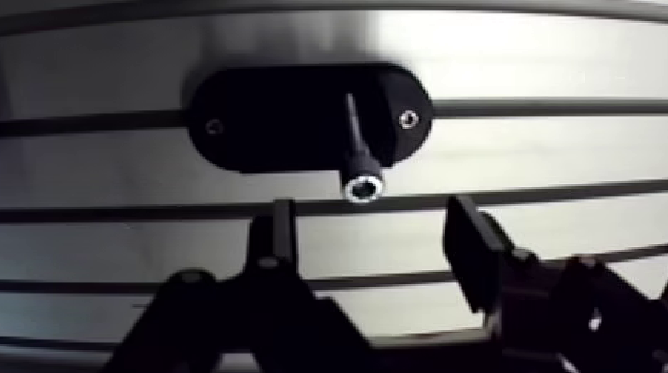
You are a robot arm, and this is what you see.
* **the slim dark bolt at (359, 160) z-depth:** 20 cm
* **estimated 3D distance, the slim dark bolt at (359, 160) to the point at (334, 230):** 8 cm
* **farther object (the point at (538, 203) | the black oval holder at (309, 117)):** The point at (538, 203)
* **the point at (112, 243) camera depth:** 26 cm
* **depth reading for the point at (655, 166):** 27 cm
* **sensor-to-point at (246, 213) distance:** 27 cm
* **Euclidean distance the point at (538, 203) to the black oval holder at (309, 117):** 14 cm
